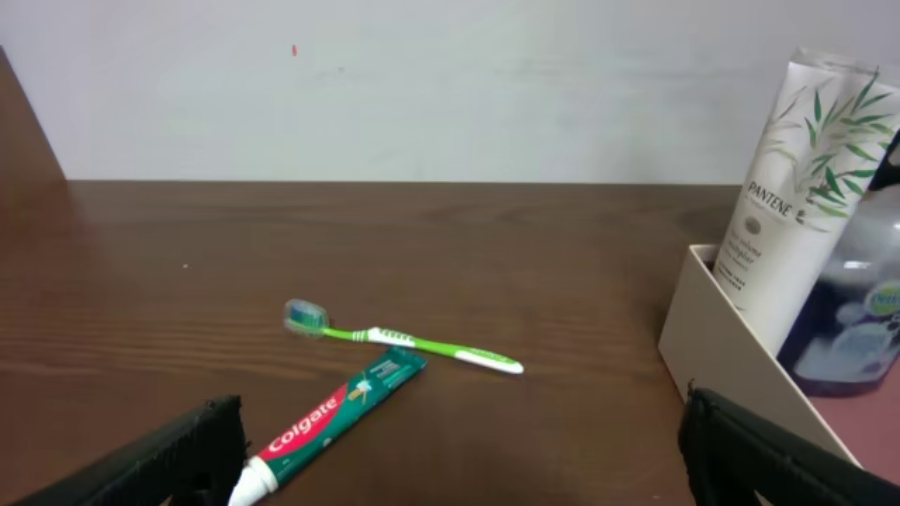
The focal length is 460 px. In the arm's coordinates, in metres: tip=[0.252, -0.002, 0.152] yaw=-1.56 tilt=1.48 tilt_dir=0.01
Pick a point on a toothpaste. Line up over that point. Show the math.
Toothpaste: pixel (291, 450)
Spot straight below the gripper: below the image
Error right in the image: about -0.087 m
Error up in the image: about 0.095 m
Image right, in the arm's axes = (cos(yaw), sin(yaw)) = (cos(-1.56), sin(-1.56)) = (0.011, -1.000)
Image up, in the arm's axes = (-sin(yaw), cos(yaw)) = (1.000, 0.011)
Move = error right * image right + error up * image up = -0.087 * (0.011, -1.000) + 0.095 * (1.000, 0.011) = (0.094, 0.088) m
Goal = tip + move = (0.252, -0.002) + (0.094, 0.088) = (0.346, 0.086) m
Distance to move = sqrt(0.094^2 + 0.088^2) = 0.129 m
Lined up to begin with (within 0.02 m)? 0.129 >= 0.02, so no
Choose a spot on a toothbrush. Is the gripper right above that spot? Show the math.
Toothbrush: pixel (304, 315)
Spot straight below the gripper: below the image
Error right in the image: about -0.114 m
Error up in the image: about 0.214 m
Image right, in the arm's axes = (cos(yaw), sin(yaw)) = (cos(-1.56), sin(-1.56)) = (0.011, -1.000)
Image up, in the arm's axes = (-sin(yaw), cos(yaw)) = (1.000, 0.011)
Move = error right * image right + error up * image up = -0.114 * (0.011, -1.000) + 0.214 * (1.000, 0.011) = (0.213, 0.116) m
Goal = tip + move = (0.252, -0.002) + (0.213, 0.116) = (0.465, 0.114) m
Distance to move = sqrt(0.213^2 + 0.116^2) = 0.243 m
Lined up (within 0.02 m)? 0.243 >= 0.02, so no
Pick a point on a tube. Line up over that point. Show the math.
Tube: pixel (830, 131)
Spot straight below the gripper: below the image
Error right in the image: about 0.174 m
Error up in the image: about 0.145 m
Image right, in the arm's axes = (cos(yaw), sin(yaw)) = (cos(-1.56), sin(-1.56)) = (0.011, -1.000)
Image up, in the arm's axes = (-sin(yaw), cos(yaw)) = (1.000, 0.011)
Move = error right * image right + error up * image up = 0.174 * (0.011, -1.000) + 0.145 * (1.000, 0.011) = (0.147, -0.172) m
Goal = tip + move = (0.252, -0.002) + (0.147, -0.172) = (0.399, -0.174) m
Distance to move = sqrt(0.147^2 + (-0.172)^2) = 0.226 m
Lined up to begin with (within 0.02 m)? 0.226 >= 0.02, so no
